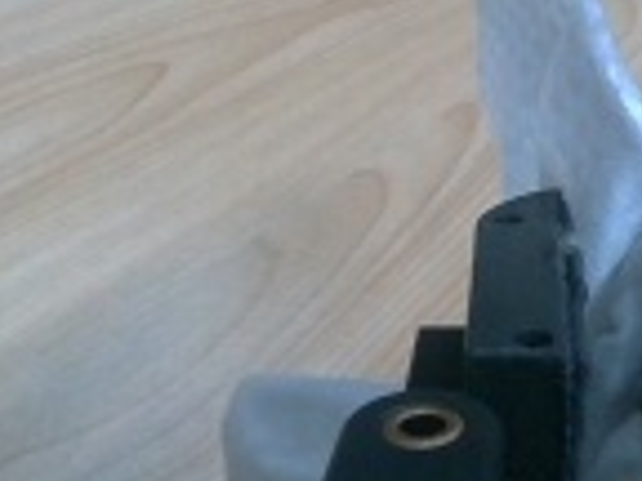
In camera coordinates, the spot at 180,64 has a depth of 28 cm.
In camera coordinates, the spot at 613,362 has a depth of 9 cm.
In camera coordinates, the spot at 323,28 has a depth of 31 cm.
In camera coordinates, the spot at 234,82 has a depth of 28 cm.
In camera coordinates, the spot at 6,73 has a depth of 26 cm.
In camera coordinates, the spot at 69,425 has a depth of 20 cm.
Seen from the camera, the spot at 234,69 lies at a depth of 28 cm.
